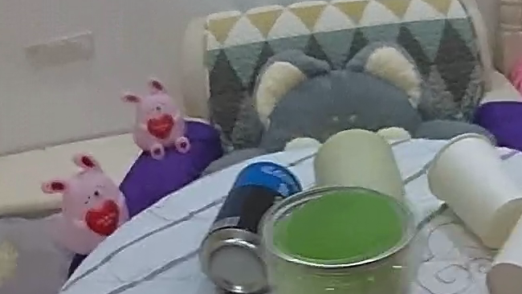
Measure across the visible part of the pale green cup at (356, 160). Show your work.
Physical size ≈ 7.6 cm
Edge pixels: (316, 152), (399, 169)
Size in the image = √((399 − 316)² + (169 − 152)²) = 85 px
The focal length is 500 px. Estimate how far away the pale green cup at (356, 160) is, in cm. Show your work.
Distance from the camera = focal length × physical size / size in the image = 500 × 7.6 / 85 = 44.7 cm
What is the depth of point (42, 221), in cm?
106.5
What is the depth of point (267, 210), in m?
0.381
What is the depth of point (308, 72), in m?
1.045
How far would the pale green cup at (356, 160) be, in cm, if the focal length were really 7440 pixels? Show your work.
Distance from the camera = focal length × physical size / size in the image = 7440 × 7.6 / 85 = 665.2 cm
